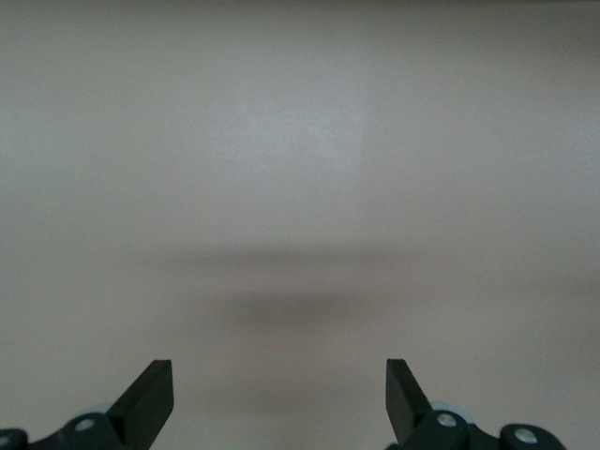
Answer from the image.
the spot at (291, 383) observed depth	60.4 cm
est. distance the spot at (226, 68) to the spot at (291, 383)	51.2 cm
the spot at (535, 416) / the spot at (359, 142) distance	55.8 cm
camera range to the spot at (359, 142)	56.2 cm
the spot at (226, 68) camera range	54.5 cm
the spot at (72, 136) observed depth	55.1 cm
